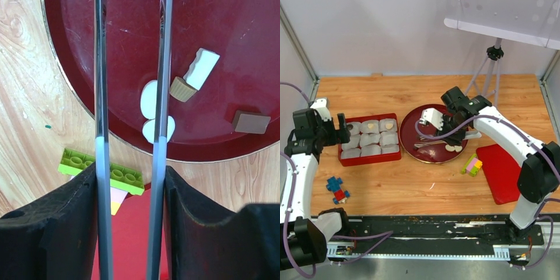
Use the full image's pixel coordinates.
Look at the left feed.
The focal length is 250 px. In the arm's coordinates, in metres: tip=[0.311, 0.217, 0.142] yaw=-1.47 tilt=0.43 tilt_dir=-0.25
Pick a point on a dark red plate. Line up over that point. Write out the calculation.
Dark red plate: at (275, 58)
Spot straight below the gripper: (118, 102)
Error right in the image ≈ 0.162 m
Error up in the image ≈ 0.039 m
Image right, in the arm's axes = (cos(yaw), sin(yaw)) = (cos(-1.47), sin(-1.47)) = (0.101, -0.995)
Image up, in the arm's axes = (-sin(yaw), cos(yaw)) = (0.995, 0.101)
Move = error right × image right + error up × image up = 0.162 × (0.101, -0.995) + 0.039 × (0.995, 0.101) = (0.055, -0.157) m
Goal = tip + move = (0.311, 0.217) + (0.055, -0.157) = (0.366, 0.060) m
Distance to move = √(0.055² + (-0.157)²) = 0.166 m
Lined up before moving (within 0.02 m)? 0.166 ≥ 0.02, so no
